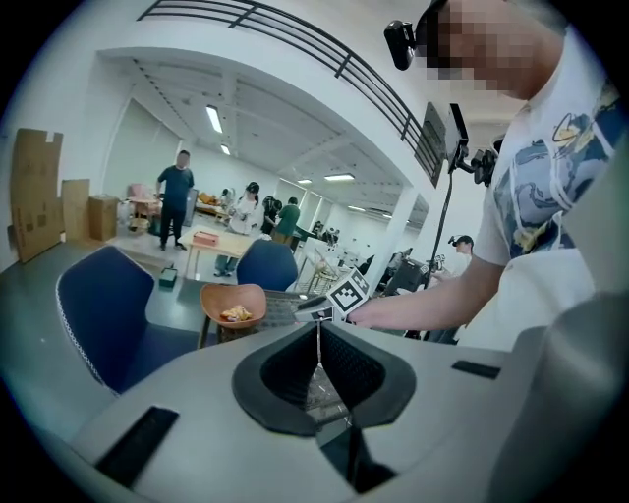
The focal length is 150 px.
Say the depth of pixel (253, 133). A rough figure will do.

roughly 10 ft

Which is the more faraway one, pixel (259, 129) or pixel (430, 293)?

pixel (259, 129)

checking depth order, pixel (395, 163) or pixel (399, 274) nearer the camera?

pixel (395, 163)

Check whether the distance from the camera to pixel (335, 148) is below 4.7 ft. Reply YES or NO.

NO

